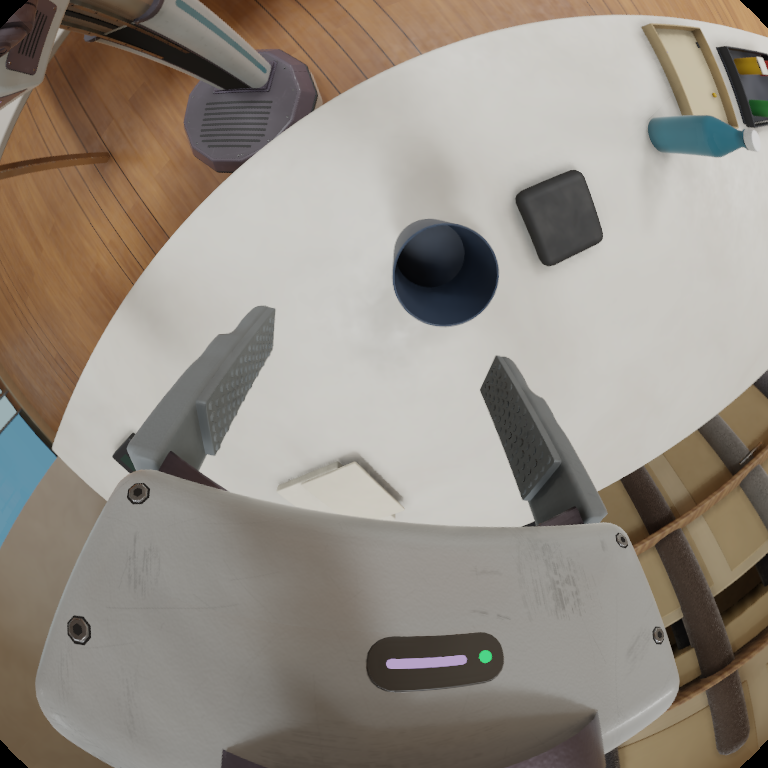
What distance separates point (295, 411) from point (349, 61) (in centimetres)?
138.0

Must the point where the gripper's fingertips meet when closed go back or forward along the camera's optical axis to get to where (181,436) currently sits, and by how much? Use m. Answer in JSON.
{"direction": "back", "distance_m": 0.077}

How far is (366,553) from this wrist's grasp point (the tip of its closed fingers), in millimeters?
111

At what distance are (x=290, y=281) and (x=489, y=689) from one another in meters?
0.512

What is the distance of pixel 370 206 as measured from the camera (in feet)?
1.328

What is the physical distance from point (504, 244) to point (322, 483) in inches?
24.14

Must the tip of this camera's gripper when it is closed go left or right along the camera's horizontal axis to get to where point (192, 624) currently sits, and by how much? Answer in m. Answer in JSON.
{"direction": "left", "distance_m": 0.024}

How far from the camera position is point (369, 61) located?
2.623ft

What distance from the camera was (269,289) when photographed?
473 millimetres

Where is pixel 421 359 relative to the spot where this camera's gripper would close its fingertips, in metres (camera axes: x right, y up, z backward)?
(0.065, 0.028, -0.405)

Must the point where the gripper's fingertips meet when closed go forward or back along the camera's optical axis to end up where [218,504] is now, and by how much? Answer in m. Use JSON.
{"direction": "back", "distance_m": 0.104}

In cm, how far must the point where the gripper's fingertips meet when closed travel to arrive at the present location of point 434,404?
47.5

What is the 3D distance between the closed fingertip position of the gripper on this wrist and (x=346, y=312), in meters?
0.373

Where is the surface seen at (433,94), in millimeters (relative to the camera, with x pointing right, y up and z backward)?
(69, 403, -305)

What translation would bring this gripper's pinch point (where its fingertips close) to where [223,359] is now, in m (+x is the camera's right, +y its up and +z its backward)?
(-0.052, -0.007, 0.054)

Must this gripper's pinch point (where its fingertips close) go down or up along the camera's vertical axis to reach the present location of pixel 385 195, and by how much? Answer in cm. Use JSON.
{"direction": "up", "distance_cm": 25.4}

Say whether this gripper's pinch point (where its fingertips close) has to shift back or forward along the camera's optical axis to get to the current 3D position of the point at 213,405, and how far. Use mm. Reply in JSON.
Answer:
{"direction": "back", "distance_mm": 66}

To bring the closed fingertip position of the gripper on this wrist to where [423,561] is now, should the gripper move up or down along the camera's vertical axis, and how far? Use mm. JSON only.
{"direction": "down", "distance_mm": 42}

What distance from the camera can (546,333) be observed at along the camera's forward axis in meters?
0.518

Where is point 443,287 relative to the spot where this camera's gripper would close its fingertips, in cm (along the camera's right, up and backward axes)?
(7.4, 10.5, -23.2)
